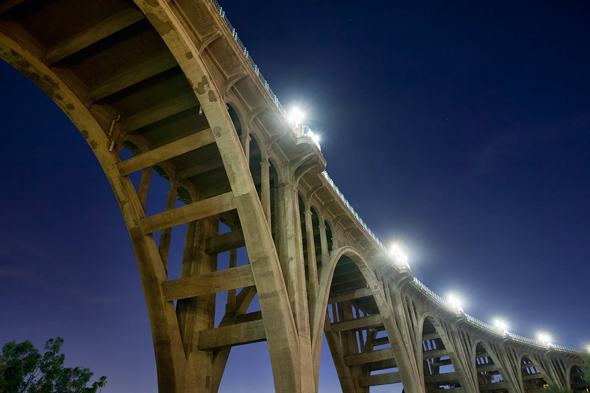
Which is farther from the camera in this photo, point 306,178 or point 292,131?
point 306,178

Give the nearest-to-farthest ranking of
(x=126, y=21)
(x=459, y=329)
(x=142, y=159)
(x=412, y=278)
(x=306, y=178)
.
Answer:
(x=126, y=21) < (x=142, y=159) < (x=306, y=178) < (x=412, y=278) < (x=459, y=329)

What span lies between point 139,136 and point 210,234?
563 cm

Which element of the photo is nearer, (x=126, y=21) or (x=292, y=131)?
(x=126, y=21)

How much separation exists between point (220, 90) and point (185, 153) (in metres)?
4.89

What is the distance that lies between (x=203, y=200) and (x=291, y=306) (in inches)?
202

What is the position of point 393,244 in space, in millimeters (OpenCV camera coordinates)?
(8764, 4272, 33729)

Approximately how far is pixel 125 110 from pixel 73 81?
2.14 m

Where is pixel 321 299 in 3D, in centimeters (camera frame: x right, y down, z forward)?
(118, 464, 1701)

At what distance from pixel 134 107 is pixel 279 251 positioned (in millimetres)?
8636

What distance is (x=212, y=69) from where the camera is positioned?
14.1 m

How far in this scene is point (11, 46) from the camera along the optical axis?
12.8 meters

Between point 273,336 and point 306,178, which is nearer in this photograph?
point 273,336

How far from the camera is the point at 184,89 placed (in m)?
15.3

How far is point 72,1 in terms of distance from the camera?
1254 centimetres

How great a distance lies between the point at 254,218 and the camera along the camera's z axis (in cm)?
1332

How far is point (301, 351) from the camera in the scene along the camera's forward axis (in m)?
13.7

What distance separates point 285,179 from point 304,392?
357 inches

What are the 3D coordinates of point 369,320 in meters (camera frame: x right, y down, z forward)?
(6.07, 10.18, 31.00)

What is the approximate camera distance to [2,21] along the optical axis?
1250 cm

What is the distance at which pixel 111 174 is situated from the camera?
1526 cm

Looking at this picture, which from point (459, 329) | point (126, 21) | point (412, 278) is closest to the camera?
point (126, 21)

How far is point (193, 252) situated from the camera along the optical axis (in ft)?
58.1
